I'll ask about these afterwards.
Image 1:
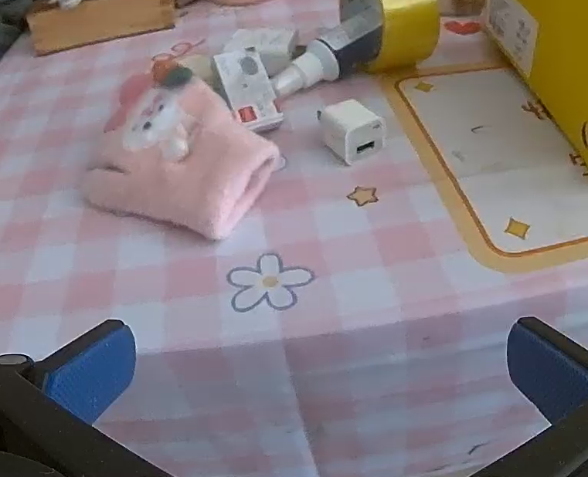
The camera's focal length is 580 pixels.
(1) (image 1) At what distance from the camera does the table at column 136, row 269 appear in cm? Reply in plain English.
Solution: It's roughly 28.2 cm from the lens.
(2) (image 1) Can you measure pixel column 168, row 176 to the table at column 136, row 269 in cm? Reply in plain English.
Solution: It's about 5.2 cm.
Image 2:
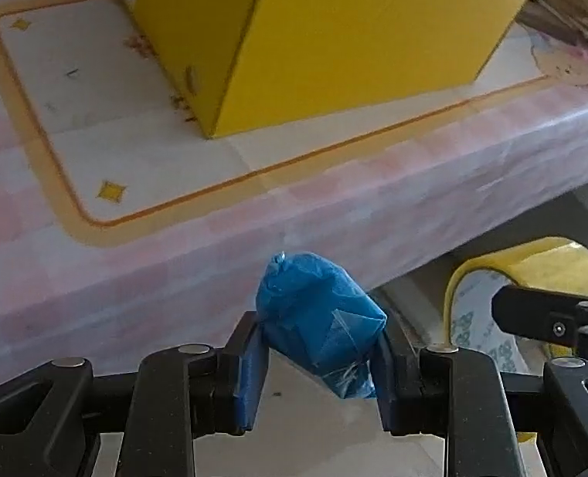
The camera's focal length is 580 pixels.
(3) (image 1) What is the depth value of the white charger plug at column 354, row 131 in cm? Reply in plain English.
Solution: Around 31.7 cm.
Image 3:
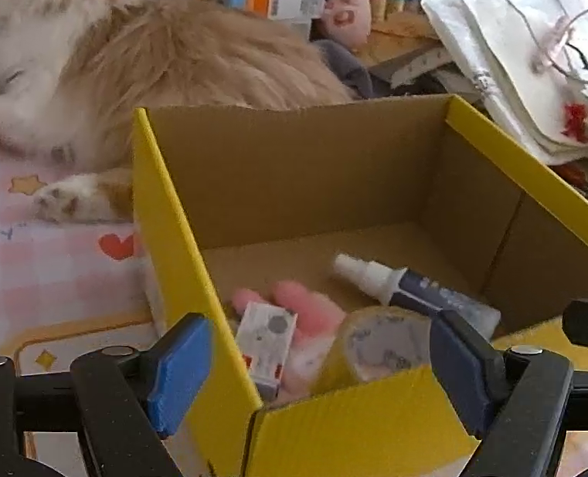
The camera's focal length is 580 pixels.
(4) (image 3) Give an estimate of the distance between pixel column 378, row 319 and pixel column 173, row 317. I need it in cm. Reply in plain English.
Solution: About 10.9 cm, straight-line.
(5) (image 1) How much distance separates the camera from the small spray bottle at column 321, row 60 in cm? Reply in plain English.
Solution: The small spray bottle at column 321, row 60 sits about 38.8 cm away.
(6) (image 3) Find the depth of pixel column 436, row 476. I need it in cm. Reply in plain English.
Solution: 28.4 cm from the camera.
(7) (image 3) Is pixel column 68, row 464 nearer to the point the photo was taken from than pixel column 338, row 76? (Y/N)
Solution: Y.
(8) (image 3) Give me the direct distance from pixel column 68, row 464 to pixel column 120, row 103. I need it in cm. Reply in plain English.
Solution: I get 30.0 cm.
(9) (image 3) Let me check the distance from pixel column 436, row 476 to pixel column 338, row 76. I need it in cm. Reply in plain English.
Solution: Looks like 53.8 cm.
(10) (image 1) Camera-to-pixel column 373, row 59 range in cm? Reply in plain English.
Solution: Looks like 39.2 cm.
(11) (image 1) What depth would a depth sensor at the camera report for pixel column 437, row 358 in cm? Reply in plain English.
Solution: Around 25.9 cm.
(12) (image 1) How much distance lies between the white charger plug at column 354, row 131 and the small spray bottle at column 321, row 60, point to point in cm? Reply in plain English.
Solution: I'd say 9.7 cm.
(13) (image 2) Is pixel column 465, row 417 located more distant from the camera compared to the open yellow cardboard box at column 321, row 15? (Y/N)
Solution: N.
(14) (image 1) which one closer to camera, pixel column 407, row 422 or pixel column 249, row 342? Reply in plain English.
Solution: Closer: pixel column 249, row 342
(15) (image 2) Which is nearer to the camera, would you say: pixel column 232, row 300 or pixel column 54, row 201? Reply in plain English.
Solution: I'd say pixel column 54, row 201.
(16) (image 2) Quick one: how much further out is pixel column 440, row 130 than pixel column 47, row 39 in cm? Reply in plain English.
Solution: Approximately 5.3 cm.
